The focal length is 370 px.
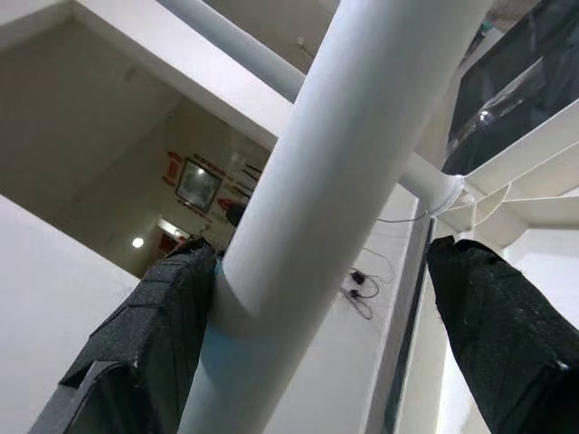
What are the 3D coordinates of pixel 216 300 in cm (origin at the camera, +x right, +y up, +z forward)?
(-1.7, -2.0, 8.4)

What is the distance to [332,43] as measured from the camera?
73 millimetres

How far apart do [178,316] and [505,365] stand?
62 mm

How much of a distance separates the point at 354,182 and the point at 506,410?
51mm

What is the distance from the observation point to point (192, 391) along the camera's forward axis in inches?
3.35

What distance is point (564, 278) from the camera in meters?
0.27

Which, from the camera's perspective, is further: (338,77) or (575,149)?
(575,149)

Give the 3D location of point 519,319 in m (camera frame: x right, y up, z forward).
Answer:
(0.040, -0.018, 0.063)

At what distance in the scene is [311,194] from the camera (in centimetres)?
7.6

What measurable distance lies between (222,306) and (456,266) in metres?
0.06

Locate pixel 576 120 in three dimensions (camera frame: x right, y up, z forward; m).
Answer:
(0.243, 0.080, 0.308)

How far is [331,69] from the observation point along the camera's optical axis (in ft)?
0.24

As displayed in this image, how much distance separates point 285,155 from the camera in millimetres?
76

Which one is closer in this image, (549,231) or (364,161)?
(364,161)

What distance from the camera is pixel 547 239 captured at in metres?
0.30

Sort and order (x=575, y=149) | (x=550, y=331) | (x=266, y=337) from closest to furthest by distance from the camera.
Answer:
1. (x=550, y=331)
2. (x=266, y=337)
3. (x=575, y=149)

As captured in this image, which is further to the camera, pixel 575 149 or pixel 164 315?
pixel 575 149

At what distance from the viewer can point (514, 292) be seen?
0.225 feet

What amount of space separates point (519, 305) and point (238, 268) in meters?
0.06

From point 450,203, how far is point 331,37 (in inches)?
14.14

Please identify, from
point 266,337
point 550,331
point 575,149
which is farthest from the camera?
point 575,149

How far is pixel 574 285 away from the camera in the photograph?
0.837 ft
